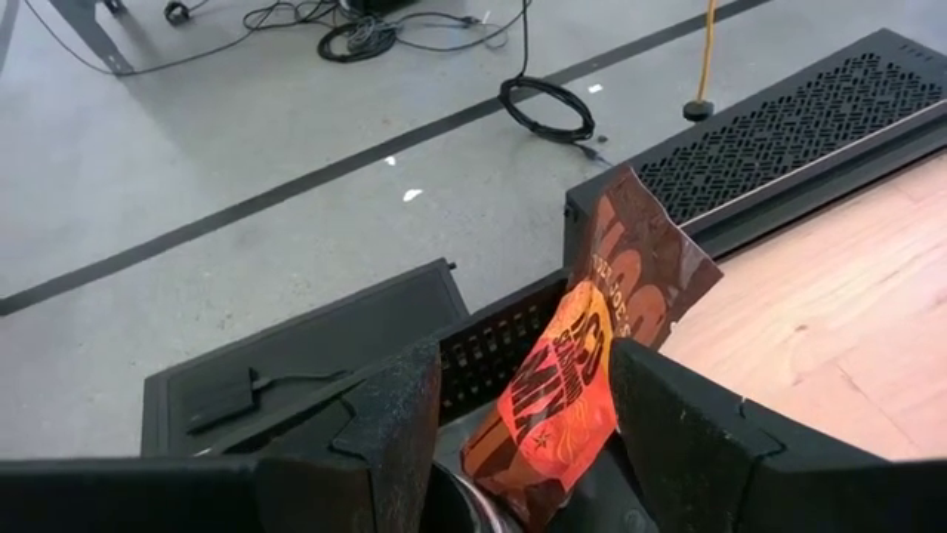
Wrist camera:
sideways + vertical offset from gripper axis to the orange-and-dark packet located at <645, 273>
(1) left by 35 millimeters; up by 11 millimeters
(2) right by 35 millimeters; up by 11 millimeters
=> 2
how far do I still have to push forward to be even with the orange-and-dark packet located at <645, 273>
=> 25 millimeters
